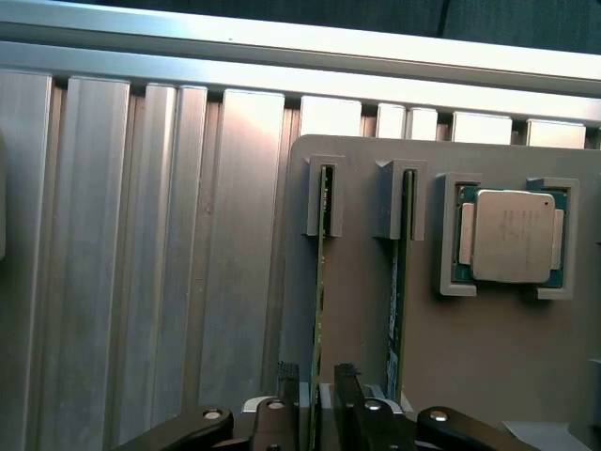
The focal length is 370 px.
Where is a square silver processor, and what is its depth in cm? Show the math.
Location: (512, 248)
Endpoints: (510, 282), (516, 190)
Span in the image = √((516 − 510)² + (282 − 190)²) = 92 px
Actual span ≈ 4.3 cm
Depth = focal length × actual span / span in the image = 370 × 4.3 / 92 = 17.3 cm
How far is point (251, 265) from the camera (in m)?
0.19
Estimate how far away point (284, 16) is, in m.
1.02
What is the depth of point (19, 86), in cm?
18.6
